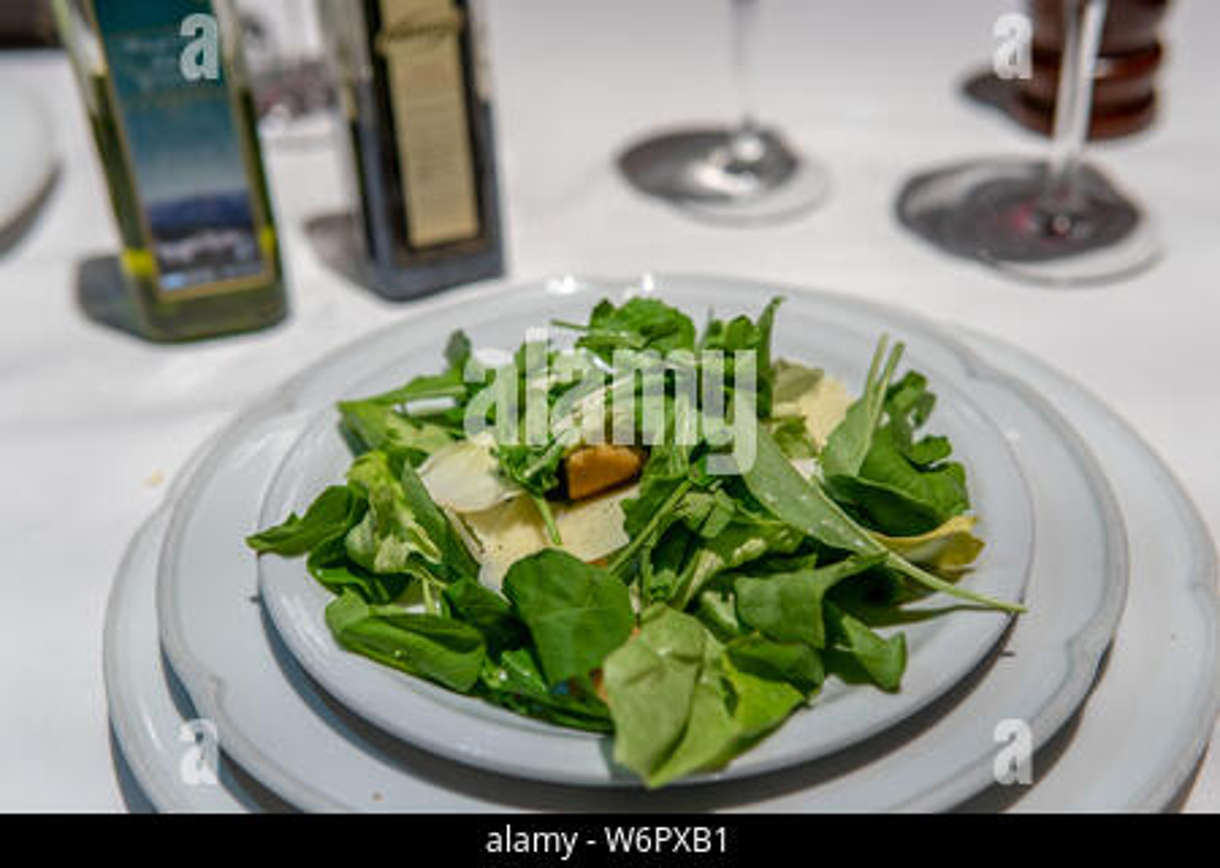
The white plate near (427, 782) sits 51.2 centimeters from the camera.
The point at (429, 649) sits 52.2 centimeters from the camera.
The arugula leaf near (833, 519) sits 54.4 centimeters from the camera.
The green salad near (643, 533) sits 54.1 centimeters from the camera.
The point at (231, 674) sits 54.1 centimeters from the camera.
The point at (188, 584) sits 57.2 centimeters from the camera.
